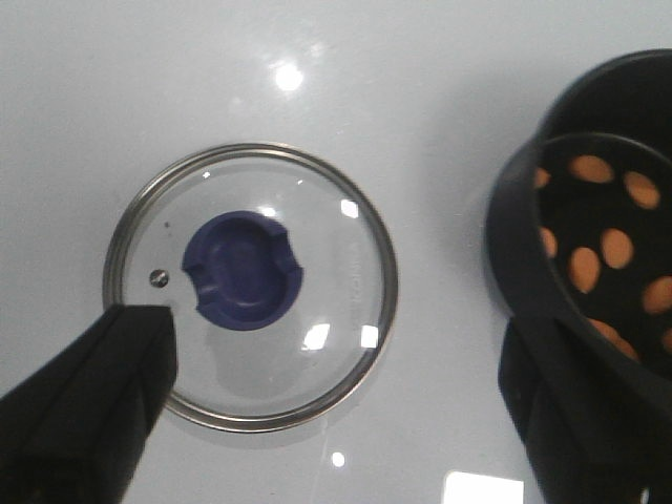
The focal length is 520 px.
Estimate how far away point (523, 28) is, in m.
0.36
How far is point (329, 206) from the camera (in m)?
0.33
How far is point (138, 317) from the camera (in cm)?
9.7
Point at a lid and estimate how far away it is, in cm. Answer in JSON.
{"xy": [265, 249], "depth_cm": 26.6}
